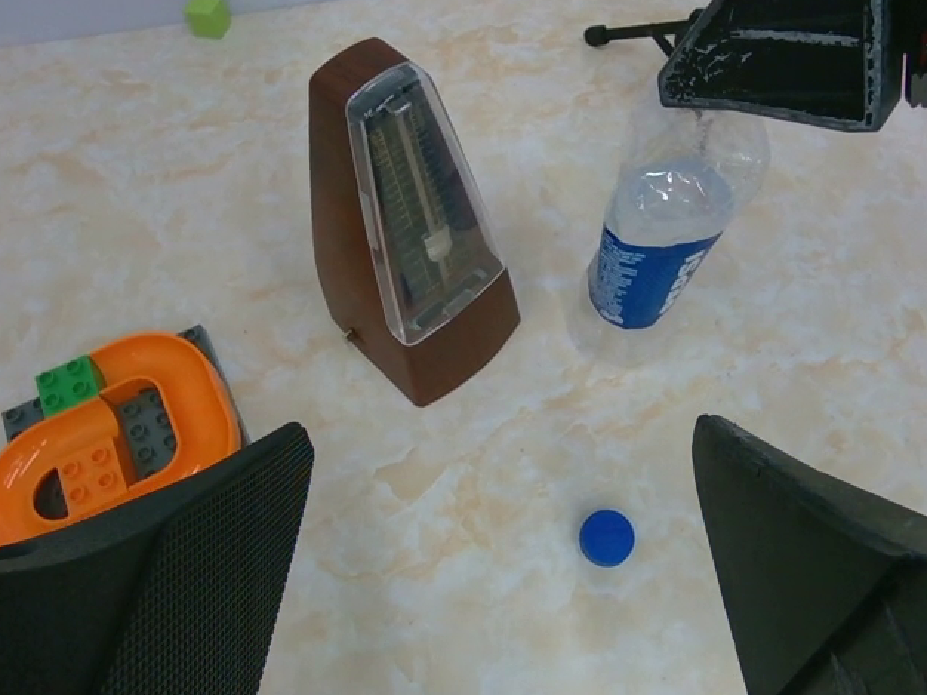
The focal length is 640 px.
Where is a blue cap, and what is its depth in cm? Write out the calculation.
Pixel: (609, 540)
Endpoints: (587, 518), (627, 558)
Size in pixels = sqrt((627 - 587)^2 + (558 - 518)^2) = 57 px
Actual size: about 3.0 cm
Depth = focal length * actual size / size in pixels = 640 * 3.0 / 57 = 33.7 cm
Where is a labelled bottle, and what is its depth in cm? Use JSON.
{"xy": [695, 159], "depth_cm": 25.9}
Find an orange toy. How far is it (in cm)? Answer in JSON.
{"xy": [71, 445], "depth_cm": 36.3}
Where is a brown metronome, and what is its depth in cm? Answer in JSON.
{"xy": [412, 273], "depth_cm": 32.1}
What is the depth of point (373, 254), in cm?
30.8
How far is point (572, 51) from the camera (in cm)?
55.6
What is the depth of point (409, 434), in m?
0.394
